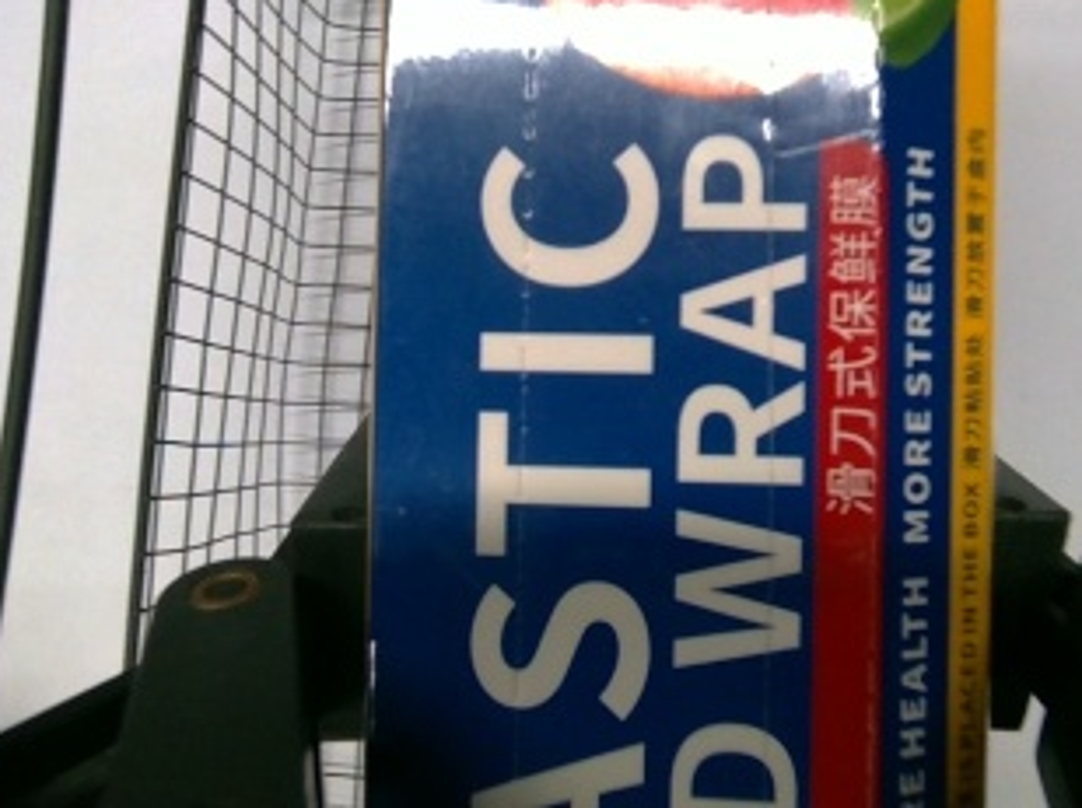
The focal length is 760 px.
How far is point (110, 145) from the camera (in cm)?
27.5
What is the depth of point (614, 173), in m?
0.066
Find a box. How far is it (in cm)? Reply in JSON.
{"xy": [681, 508], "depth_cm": 6.6}
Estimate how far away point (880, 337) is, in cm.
6.4
